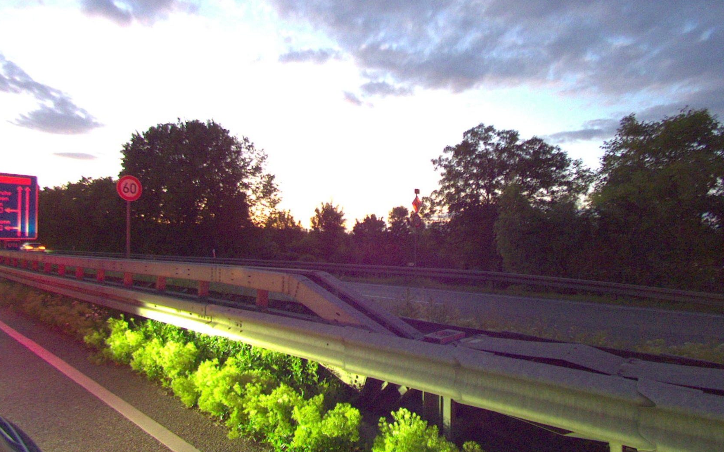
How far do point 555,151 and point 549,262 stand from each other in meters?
19.9

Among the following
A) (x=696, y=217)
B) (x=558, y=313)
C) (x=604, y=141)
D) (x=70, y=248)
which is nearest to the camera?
(x=558, y=313)

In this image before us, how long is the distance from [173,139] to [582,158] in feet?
98.7

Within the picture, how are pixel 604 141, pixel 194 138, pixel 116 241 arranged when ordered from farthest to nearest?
pixel 116 241
pixel 194 138
pixel 604 141

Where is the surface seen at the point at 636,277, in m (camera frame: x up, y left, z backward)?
(-1.77, -9.77, -15.27)

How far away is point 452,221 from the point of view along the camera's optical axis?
31.7 meters

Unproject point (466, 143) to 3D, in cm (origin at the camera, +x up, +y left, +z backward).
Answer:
(613, -793, -3290)

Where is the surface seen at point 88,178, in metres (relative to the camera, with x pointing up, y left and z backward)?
(5.77, 33.89, -53.78)

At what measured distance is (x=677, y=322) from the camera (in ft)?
30.9

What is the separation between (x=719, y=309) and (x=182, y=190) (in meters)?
30.8

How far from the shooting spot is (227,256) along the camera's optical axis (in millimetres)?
33454

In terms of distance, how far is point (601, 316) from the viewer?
33.1 ft

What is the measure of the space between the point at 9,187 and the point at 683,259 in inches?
1176

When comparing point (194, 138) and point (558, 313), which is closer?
point (558, 313)

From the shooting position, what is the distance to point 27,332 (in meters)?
7.05

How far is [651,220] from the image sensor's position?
17.9 m

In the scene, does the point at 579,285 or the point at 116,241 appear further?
the point at 116,241

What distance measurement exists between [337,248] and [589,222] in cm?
2816

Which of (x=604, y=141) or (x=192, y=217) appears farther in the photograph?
(x=192, y=217)

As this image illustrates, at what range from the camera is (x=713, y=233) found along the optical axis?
14.2m

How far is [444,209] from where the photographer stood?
3513cm

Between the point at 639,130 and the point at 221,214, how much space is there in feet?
91.2

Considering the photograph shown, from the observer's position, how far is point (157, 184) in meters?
36.1
